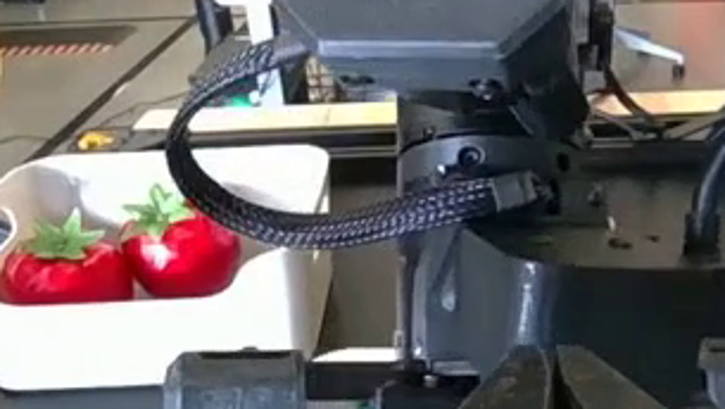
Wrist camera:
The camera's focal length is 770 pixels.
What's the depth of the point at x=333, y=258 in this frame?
534 mm

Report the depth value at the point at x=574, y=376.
88 mm

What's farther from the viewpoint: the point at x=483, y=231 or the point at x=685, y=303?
The point at x=483, y=231

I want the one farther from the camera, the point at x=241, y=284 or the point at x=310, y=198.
The point at x=310, y=198

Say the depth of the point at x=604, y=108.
702 mm

